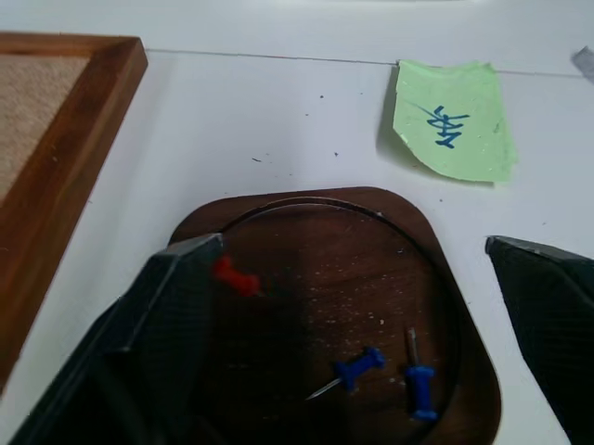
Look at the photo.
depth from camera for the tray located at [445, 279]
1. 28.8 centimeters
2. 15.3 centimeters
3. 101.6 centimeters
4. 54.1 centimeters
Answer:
2
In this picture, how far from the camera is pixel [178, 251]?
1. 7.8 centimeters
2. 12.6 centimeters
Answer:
1
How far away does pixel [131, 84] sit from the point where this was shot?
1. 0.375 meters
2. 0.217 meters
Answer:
2
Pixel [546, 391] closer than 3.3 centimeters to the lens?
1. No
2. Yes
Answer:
1
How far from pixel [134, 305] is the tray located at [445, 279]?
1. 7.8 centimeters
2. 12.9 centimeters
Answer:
2
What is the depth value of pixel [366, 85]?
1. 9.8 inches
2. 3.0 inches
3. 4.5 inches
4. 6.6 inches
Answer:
1
